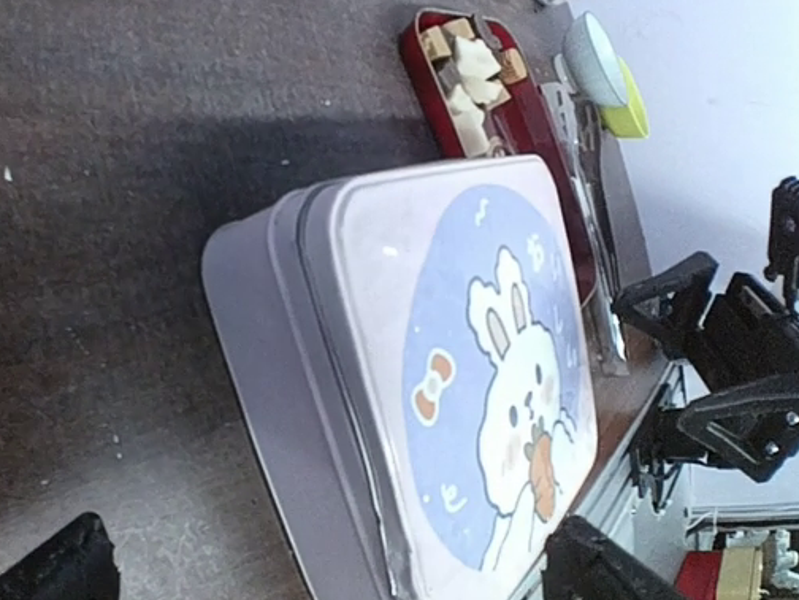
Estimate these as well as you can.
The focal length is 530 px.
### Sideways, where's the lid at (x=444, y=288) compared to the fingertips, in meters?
0.037 right

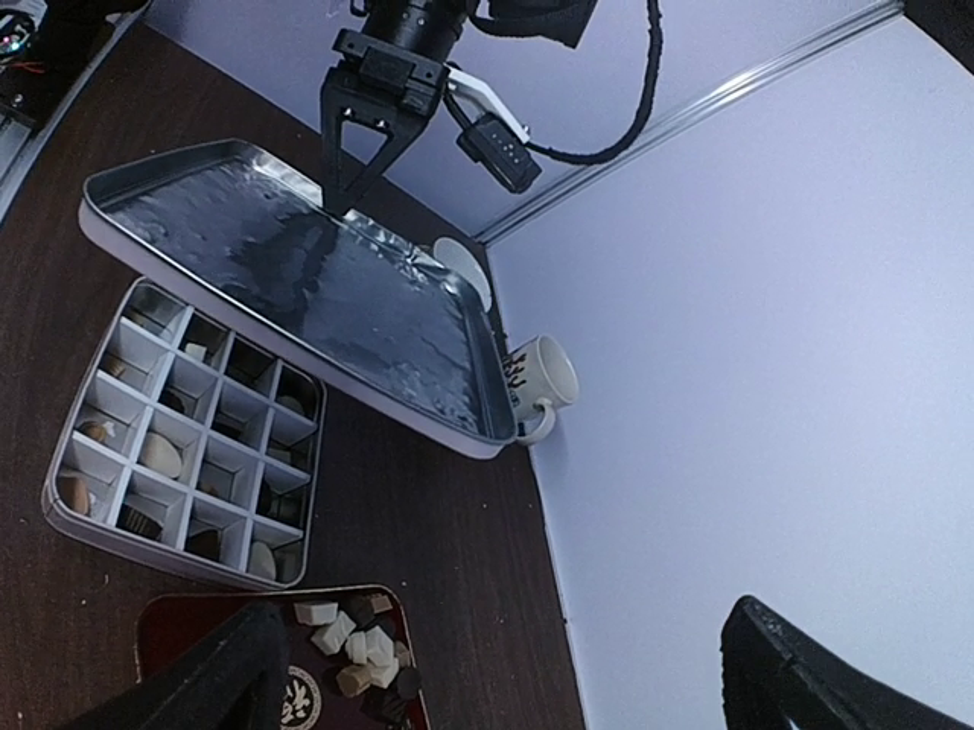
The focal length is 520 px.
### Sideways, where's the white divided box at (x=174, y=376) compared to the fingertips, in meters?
0.232 left

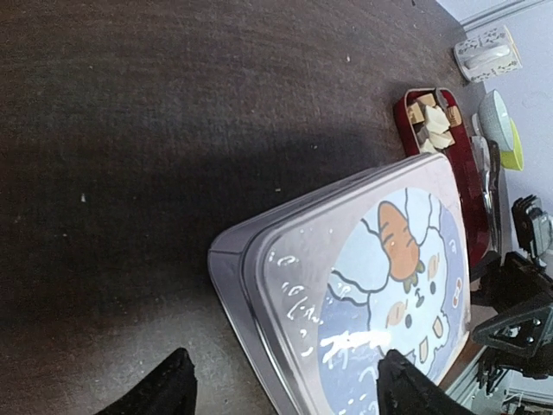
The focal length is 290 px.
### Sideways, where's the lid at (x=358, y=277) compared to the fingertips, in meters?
0.036 right

